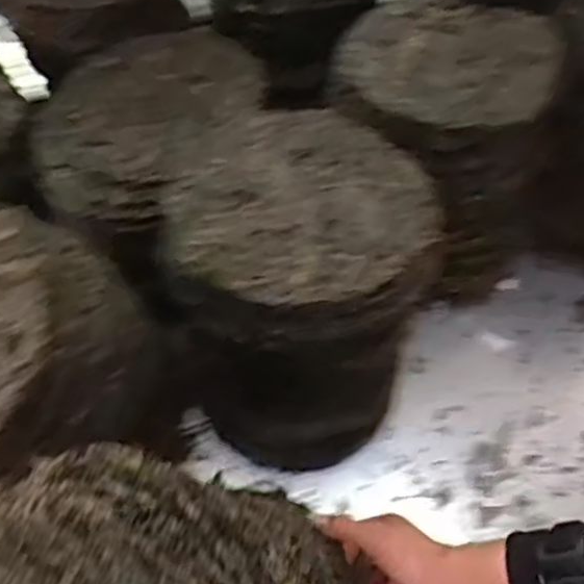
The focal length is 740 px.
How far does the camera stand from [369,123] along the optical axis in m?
0.635

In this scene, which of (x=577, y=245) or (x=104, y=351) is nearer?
(x=104, y=351)

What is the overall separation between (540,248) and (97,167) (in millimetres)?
495

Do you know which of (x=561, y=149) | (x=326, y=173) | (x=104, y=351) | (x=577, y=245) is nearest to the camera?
(x=104, y=351)

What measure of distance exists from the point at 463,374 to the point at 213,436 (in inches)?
10.80

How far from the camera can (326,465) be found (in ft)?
2.445

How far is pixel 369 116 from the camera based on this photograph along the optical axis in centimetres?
63.7

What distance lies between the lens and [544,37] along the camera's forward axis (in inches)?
27.14

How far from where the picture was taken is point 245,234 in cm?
55.9

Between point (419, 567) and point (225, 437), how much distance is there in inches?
10.25

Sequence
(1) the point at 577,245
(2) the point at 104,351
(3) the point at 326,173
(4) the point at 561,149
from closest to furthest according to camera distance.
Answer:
(2) the point at 104,351 → (3) the point at 326,173 → (4) the point at 561,149 → (1) the point at 577,245

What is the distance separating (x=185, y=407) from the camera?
2.573 ft

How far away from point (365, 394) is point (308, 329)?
0.144 meters

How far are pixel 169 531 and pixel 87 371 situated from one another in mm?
190

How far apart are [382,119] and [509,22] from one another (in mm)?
188

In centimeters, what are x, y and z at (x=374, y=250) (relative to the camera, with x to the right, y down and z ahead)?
(6.3, -3.2, 55.8)

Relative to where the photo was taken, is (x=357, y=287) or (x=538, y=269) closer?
(x=357, y=287)

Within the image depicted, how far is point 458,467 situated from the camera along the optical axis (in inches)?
29.39

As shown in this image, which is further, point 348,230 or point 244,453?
point 244,453

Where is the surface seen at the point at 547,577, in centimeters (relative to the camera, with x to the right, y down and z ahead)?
(17.8, 19.9, 51.6)

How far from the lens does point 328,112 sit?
63.9 centimetres

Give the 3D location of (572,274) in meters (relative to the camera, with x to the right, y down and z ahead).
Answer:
(0.327, -0.021, 0.857)

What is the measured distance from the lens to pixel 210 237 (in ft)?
1.814
